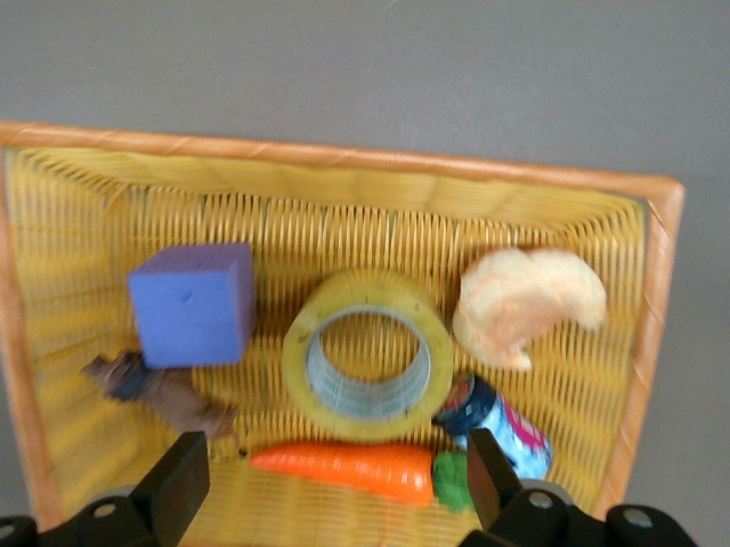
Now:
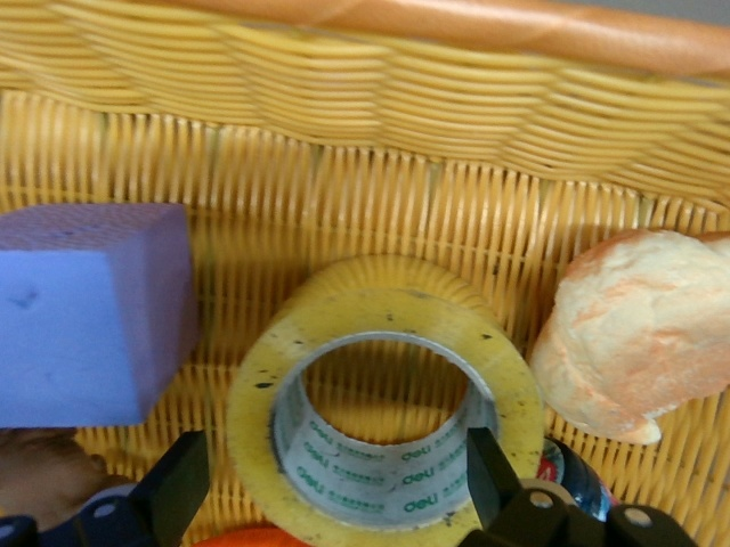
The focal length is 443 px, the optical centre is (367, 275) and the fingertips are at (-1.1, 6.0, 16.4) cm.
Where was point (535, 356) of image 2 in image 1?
[453, 319]
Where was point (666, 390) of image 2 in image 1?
[516, 332]
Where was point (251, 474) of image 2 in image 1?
[295, 391]
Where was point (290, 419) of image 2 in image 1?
[315, 363]
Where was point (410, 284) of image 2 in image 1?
[378, 281]
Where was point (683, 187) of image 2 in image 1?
[529, 221]
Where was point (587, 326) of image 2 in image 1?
[473, 300]
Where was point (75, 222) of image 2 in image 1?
[199, 256]
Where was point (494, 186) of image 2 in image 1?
[426, 224]
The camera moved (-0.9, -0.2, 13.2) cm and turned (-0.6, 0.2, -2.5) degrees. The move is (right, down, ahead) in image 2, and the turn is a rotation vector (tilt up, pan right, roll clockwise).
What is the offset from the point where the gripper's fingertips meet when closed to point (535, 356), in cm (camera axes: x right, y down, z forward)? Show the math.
Match in image 1: (453, 319)
Lens distortion: small
With the camera's turn undone = (453, 319) rotated by (0.6, -0.2, 2.5) degrees = (449, 318)
Shift in x = 449 - 535 = -86 px
Pixels from centre = 449 - 367 = 82 px
Depth = (focal length × move right - pixels from centre × move ahead) / shift = (443 × (-0.9) - 82 × 13.2) / (-86) = (-398.7 - 1082.4) / (-86) = -1481.1 / (-86) = 17.2 cm
Right of the camera = (x - centre x) × depth / focal length = (535 - 367) × 17.2 / 443 = 6.5 cm
Down from the camera = (y - centre y) × depth / focal length = (356 - 275) × 17.2 / 443 = 3.1 cm
Offset = (right, down, depth) - fingertips = (6.5, 3.1, 17.2) - (-1.1, 6.0, 16.4) = (7.6, -2.9, 0.8) cm
Is that point where the fingertips would close? no
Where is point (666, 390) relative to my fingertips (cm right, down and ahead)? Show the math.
Match in image 1: (516, 332)
Lens distortion: small
With the camera's turn undone = (516, 332) rotated by (0.6, -0.2, 2.5) degrees = (512, 334)
Shift in x = 512 - 666 = -154 px
Pixels from centre = 512 - 367 = 145 px
Depth = (focal length × move right - pixels from centre × move ahead) / shift = (443 × (-0.9) - 145 × 13.2) / (-154) = (-398.7 - 1914) / (-154) = -2312.7 / (-154) = 15.0 cm
Right of the camera ≈ 10.3 cm
Down from the camera ≈ 4.0 cm
Offset = (right, down, depth) - fingertips = (10.3, 4.0, 15.0) - (-1.1, 6.0, 16.4) = (11.4, -2.0, -1.4) cm
Is that point where the fingertips would close? no
